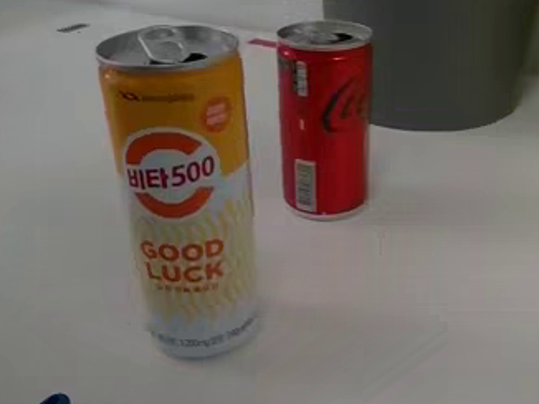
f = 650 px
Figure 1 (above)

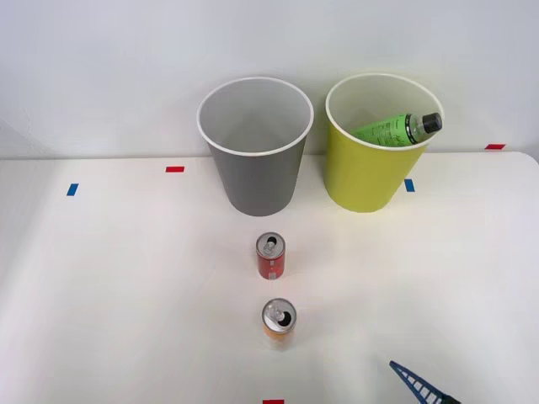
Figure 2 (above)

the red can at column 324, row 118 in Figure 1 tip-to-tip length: 11.3 cm
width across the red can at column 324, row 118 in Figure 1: 5.0 cm
